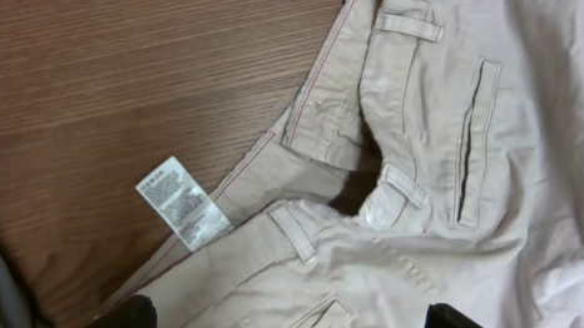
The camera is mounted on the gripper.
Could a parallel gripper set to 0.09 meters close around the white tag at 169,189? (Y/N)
Y

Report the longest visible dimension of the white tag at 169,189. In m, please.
0.069

